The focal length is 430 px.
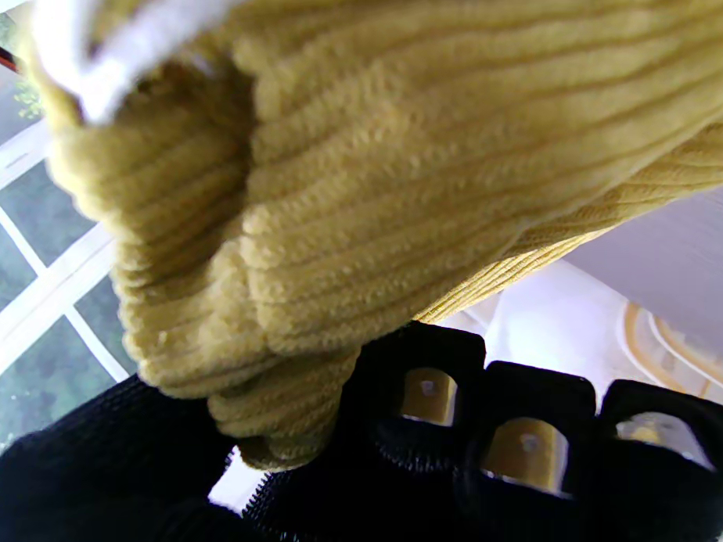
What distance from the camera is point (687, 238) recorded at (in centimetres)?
29.6

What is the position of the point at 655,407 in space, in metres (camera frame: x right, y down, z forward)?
(0.048, 0.022, 0.066)

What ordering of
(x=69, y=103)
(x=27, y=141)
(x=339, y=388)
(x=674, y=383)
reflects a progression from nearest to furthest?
(x=69, y=103) → (x=339, y=388) → (x=674, y=383) → (x=27, y=141)

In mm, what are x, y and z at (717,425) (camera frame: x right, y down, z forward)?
(56, 24, 62)

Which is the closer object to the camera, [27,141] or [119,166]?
[119,166]

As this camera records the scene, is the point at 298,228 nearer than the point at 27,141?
Yes

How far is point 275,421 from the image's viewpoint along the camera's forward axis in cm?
6.6

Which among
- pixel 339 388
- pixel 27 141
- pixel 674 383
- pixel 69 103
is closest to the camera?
pixel 69 103

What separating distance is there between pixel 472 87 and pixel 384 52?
0.012 metres

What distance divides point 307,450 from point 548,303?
423 mm

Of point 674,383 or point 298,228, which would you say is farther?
point 674,383

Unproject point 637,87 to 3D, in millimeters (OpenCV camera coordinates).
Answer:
(38, -25, 57)

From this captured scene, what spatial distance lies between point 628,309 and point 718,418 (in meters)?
0.421

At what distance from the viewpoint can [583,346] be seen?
16.39 inches

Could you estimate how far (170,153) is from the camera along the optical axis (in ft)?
0.177

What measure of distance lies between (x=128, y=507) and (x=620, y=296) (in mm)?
481

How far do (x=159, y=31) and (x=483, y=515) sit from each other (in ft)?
0.240

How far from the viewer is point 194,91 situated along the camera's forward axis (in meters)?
0.052

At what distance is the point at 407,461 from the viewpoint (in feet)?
0.224

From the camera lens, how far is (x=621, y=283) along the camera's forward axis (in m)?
0.407

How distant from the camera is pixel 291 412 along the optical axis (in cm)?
6.7

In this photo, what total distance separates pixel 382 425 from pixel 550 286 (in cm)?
42.7

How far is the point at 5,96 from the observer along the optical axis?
2.420 ft
